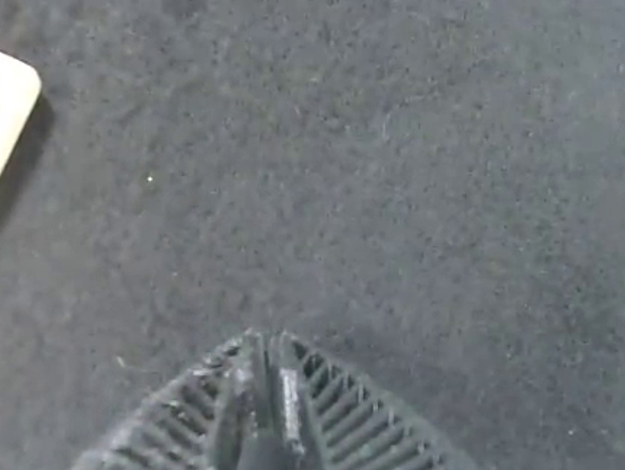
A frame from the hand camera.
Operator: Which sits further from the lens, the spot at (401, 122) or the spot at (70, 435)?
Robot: The spot at (401, 122) is more distant.
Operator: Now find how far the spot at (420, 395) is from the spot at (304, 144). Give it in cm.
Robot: roughly 6.4 centimetres
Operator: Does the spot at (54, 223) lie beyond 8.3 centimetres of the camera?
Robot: Yes
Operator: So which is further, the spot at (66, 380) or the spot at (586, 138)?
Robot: The spot at (586, 138) is the farther one.
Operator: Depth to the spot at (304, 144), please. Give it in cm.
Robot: Roughly 15.6 centimetres.
